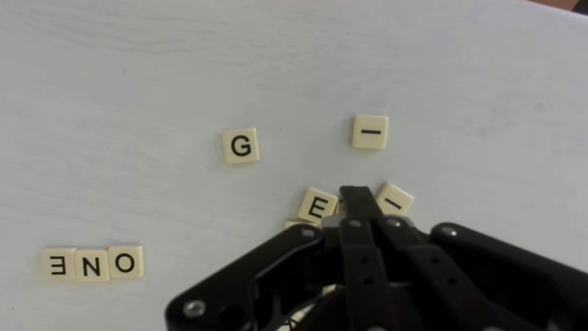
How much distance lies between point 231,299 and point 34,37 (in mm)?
182

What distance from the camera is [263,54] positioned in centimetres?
18.3

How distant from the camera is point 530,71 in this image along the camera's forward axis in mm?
188

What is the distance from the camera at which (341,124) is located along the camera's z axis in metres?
0.190

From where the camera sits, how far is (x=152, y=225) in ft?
0.647

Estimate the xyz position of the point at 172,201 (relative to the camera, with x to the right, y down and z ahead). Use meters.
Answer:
(-0.071, 0.020, 0.195)

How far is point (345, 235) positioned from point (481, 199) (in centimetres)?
12.1

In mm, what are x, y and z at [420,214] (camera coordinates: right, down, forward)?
(74, 28, 200)

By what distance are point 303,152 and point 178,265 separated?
101 millimetres

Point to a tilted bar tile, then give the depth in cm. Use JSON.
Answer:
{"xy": [394, 199], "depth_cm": 19.4}

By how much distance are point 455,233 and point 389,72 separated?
0.101 m

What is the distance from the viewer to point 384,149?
193 millimetres

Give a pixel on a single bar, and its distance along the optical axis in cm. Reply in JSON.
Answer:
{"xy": [370, 132], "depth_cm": 18.8}

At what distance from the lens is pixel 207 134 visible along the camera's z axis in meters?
0.189

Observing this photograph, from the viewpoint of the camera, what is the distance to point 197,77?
0.603 ft

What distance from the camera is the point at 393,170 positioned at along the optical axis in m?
0.195
